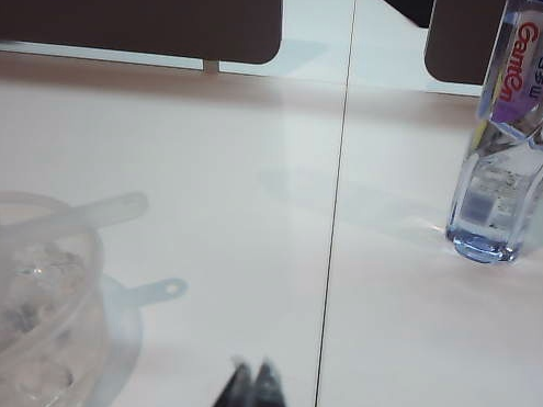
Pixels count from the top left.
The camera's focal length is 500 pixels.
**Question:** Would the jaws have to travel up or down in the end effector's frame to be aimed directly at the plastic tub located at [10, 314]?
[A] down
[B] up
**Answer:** A

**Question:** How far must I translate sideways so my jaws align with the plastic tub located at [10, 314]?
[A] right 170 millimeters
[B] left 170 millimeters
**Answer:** B

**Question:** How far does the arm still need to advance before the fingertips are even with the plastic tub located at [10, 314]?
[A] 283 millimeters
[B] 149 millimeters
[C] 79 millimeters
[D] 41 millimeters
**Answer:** B

